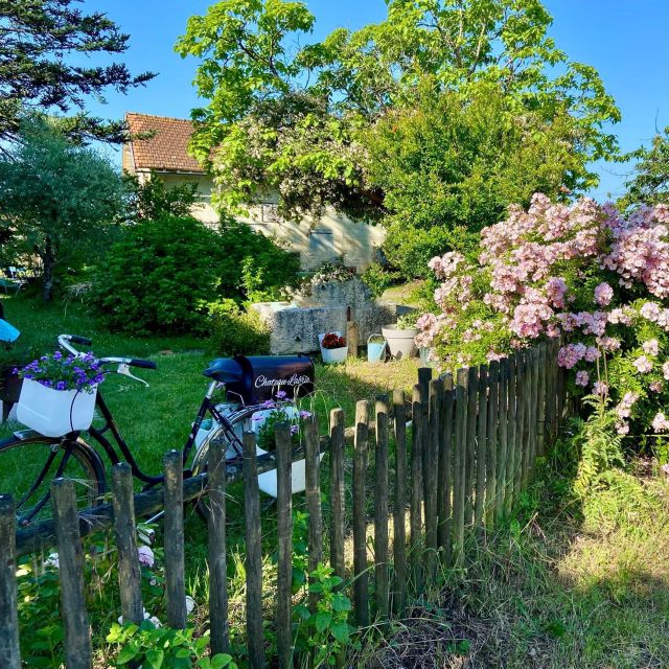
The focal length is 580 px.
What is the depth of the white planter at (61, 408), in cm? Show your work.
Endpoints: (16, 408), (94, 408)
Physical span ≈ 35.6 cm
Span in the image = 94 - 16 = 78 px
Distance = focal length · physical span / span in the image = 580 · 35.6 / 78 = 264.7 cm
